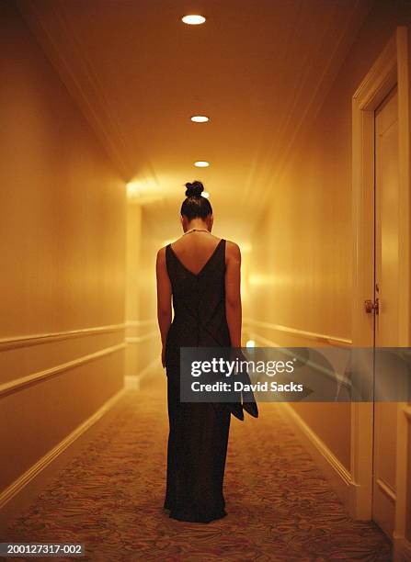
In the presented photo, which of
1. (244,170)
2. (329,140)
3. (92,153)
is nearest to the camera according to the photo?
(329,140)

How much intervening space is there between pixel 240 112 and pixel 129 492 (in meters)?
2.95

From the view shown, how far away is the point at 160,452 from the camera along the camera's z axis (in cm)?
457

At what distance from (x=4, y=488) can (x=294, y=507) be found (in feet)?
4.87

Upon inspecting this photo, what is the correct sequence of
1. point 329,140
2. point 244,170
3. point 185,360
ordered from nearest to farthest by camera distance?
point 185,360, point 329,140, point 244,170

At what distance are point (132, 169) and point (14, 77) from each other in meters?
3.48

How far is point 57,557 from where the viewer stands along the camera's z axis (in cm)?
256

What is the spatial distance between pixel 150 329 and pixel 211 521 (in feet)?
25.3

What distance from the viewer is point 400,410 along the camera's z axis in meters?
2.41

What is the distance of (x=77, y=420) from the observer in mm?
4688

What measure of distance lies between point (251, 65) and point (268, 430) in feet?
10.2

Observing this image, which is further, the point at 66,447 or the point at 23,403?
the point at 66,447

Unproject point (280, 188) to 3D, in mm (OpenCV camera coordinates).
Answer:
(831, -1019, 6832)

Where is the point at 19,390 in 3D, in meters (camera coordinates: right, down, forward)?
(-0.97, 0.57, 3.24)

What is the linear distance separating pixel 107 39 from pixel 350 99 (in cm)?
144

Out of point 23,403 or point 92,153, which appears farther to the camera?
point 92,153

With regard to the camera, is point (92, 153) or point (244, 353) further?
point (92, 153)

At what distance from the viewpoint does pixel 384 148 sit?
9.97ft

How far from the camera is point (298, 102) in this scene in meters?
4.50

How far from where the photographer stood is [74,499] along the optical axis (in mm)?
3410

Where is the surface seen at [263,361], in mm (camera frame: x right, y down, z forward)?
(835, 1159, 8930)

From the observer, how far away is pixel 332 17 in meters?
3.26

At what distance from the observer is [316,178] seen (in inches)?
181
